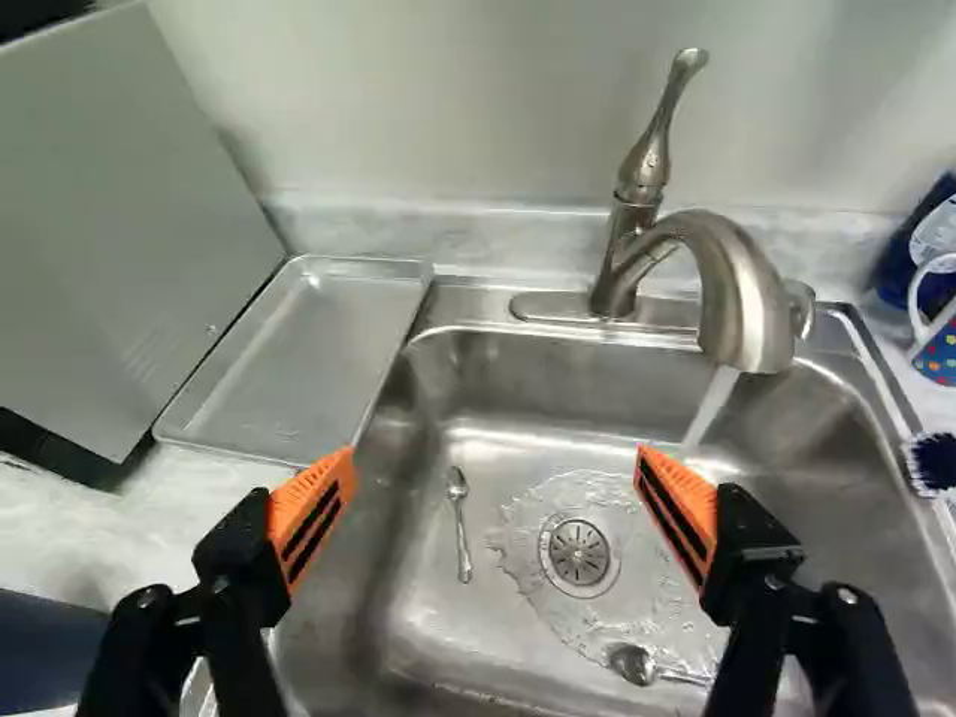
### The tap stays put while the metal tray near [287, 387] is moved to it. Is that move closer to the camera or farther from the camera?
closer

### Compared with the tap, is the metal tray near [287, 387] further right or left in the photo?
left

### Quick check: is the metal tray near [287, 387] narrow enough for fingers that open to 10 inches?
no

